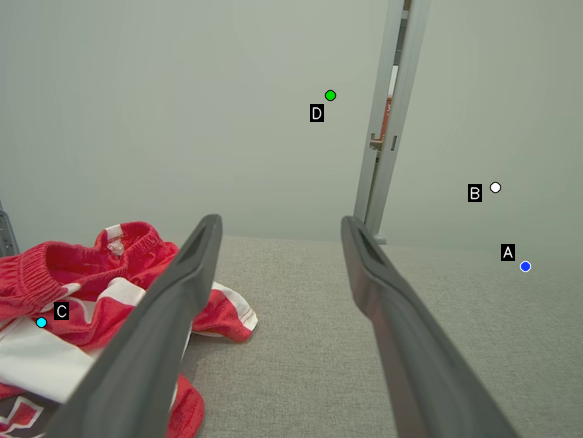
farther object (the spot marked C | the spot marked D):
spot marked D
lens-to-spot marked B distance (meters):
0.76
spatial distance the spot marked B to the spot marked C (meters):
0.90
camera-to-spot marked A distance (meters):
0.48
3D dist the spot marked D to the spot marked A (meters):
0.49
